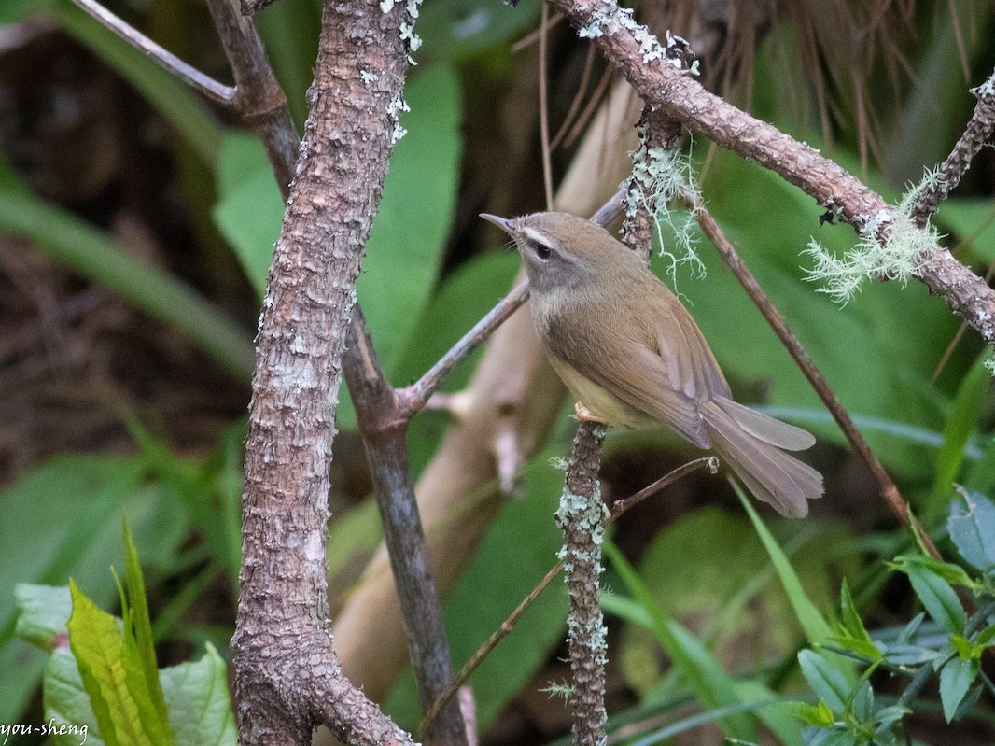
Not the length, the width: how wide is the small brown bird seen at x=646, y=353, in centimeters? Maybe 4.4cm.
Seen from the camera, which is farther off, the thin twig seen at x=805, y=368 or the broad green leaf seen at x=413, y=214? The broad green leaf is the farther one.
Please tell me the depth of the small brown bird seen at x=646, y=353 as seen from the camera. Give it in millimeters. 466mm from the camera.
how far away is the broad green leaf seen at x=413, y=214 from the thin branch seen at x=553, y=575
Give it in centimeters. Somewhere around 30.0cm.
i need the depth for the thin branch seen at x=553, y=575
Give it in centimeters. Somewhere near 38.1cm.
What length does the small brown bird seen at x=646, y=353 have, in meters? Maybe 0.135m.
